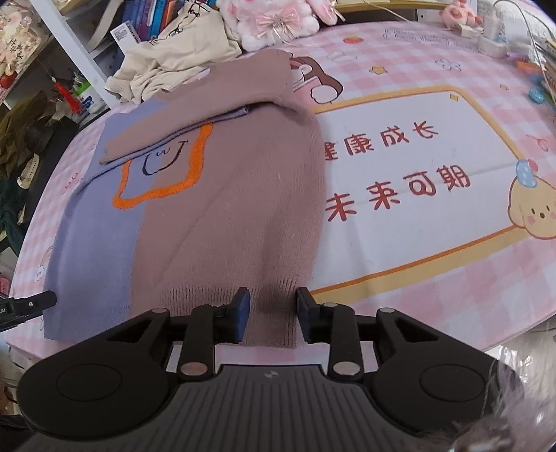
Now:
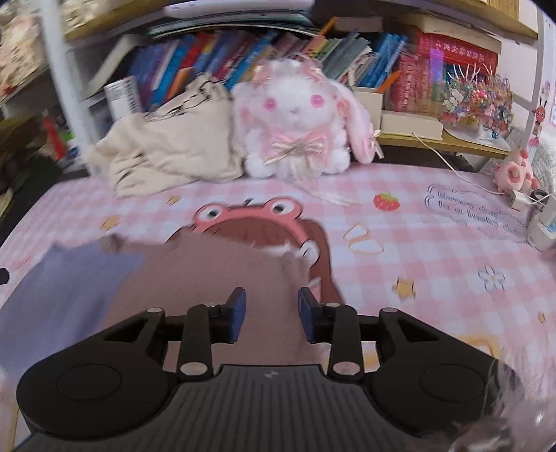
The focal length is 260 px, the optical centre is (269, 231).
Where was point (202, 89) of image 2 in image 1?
[191, 10]
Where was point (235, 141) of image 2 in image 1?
[230, 30]
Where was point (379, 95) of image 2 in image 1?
out of view
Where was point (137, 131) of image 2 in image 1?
[149, 51]
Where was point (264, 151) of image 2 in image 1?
[253, 30]
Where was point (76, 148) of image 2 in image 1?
[89, 98]
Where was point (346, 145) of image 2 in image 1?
[312, 13]
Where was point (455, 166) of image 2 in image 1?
[405, 18]
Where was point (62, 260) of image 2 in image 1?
[114, 145]
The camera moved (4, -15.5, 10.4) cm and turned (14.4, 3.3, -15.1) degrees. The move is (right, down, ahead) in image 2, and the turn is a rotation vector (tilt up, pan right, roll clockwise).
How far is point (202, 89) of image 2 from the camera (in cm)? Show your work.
Same point in image 1: (191, 10)
Lens distortion: too large to triangulate
Estimated depth ~ 39.7 cm
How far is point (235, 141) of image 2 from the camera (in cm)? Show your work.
Same point in image 1: (230, 30)
Lens distortion: too large to triangulate
Estimated depth ~ 37.0 cm
